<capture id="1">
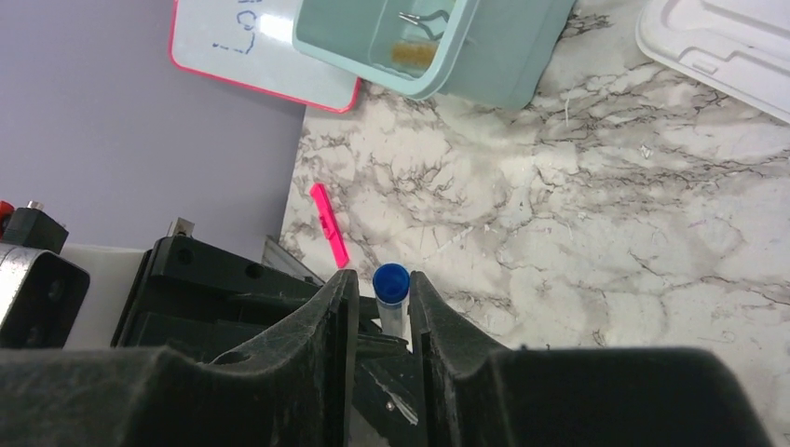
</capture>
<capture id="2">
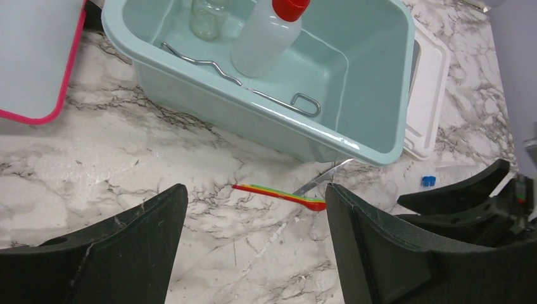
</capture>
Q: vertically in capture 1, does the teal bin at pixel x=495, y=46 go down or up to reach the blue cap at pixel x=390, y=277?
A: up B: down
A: B
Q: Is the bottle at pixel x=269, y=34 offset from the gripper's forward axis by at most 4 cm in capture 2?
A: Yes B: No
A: A
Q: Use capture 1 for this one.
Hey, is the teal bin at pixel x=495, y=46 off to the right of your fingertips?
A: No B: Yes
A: B
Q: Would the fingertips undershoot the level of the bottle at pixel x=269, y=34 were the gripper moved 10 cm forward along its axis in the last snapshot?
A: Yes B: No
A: A
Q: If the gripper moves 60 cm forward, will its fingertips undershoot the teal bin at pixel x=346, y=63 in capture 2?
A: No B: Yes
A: A
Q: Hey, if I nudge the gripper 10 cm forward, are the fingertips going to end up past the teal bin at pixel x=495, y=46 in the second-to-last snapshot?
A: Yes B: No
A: B
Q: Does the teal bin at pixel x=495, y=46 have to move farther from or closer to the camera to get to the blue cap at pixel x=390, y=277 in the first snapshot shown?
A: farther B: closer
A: B
